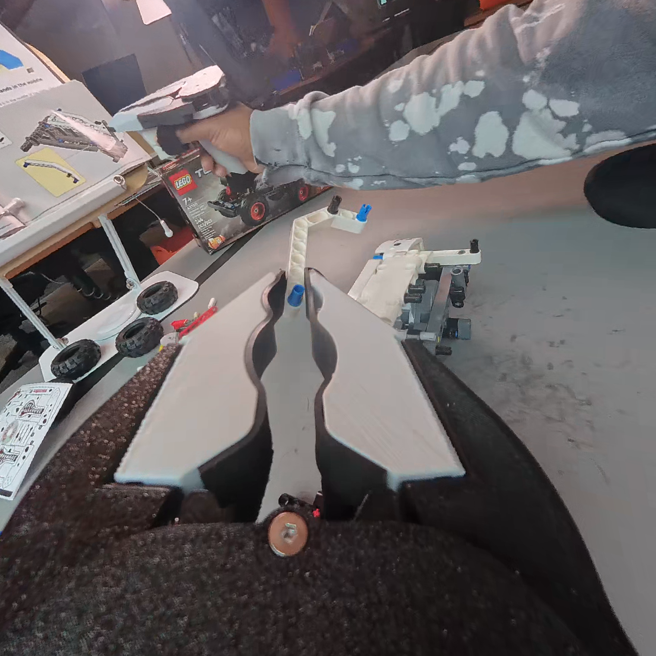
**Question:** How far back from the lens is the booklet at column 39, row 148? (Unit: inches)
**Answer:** ~14.9 in

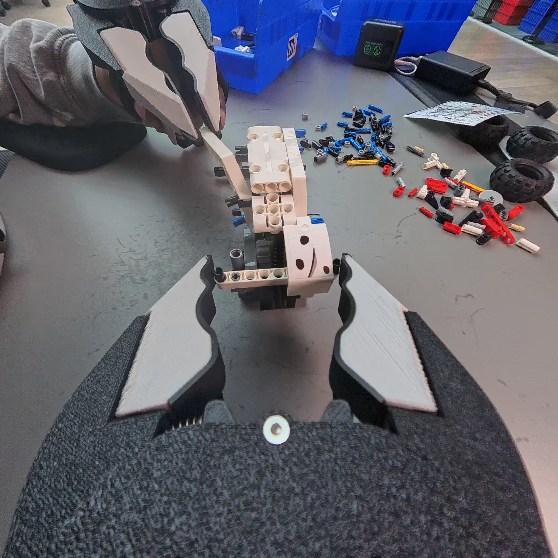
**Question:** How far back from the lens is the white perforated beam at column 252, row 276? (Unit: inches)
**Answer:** ~5.3 in

